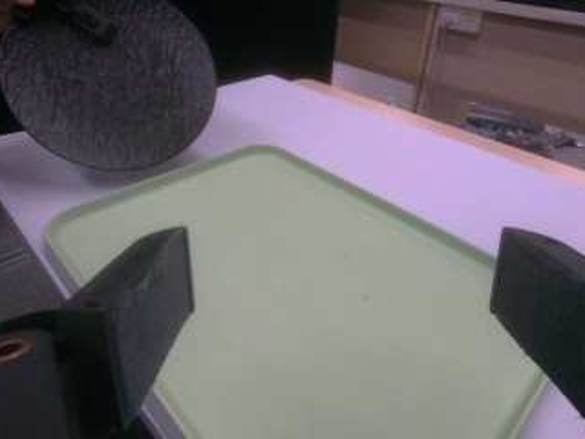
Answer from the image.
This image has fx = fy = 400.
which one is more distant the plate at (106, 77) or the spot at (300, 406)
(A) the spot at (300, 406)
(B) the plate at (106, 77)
B
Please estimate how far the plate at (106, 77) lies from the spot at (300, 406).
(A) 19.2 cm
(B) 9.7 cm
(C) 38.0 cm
C
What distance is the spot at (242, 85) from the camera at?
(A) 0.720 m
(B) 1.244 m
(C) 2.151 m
A
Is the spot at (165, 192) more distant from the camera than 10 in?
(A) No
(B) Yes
B
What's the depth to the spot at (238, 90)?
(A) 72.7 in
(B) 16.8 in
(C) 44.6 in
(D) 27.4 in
D
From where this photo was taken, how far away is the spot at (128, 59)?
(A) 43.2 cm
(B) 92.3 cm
A
